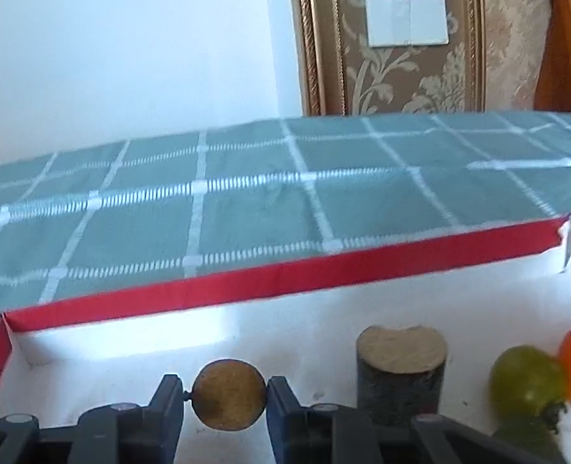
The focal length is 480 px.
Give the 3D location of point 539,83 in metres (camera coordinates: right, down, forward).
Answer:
(0.615, -0.360, 0.995)

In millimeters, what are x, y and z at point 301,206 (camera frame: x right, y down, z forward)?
(12, -19, 357)

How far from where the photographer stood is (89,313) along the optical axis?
0.209m

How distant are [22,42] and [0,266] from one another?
493 mm

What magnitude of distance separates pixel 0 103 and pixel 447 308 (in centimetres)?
71.5

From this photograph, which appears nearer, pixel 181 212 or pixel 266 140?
pixel 181 212

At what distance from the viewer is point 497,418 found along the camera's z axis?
0.173 meters

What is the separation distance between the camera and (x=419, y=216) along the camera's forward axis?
334mm

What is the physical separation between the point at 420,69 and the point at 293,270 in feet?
2.342

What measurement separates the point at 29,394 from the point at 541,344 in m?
0.249

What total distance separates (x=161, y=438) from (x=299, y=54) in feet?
2.317

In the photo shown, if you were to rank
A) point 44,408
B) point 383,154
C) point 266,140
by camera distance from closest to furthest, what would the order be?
point 44,408
point 383,154
point 266,140

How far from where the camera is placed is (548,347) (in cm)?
20.5

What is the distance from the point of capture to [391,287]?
23.4 cm

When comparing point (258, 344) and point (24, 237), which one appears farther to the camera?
point (24, 237)

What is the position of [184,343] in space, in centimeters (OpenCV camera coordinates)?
(-4.8, 5.3, 22.0)

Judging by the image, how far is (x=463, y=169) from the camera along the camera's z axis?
404mm

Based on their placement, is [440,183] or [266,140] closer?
[440,183]

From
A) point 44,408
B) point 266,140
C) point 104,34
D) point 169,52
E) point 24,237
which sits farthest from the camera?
point 169,52

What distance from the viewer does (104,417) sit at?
0.087 m

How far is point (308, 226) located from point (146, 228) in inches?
4.60

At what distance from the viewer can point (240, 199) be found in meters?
0.369

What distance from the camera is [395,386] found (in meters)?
0.159
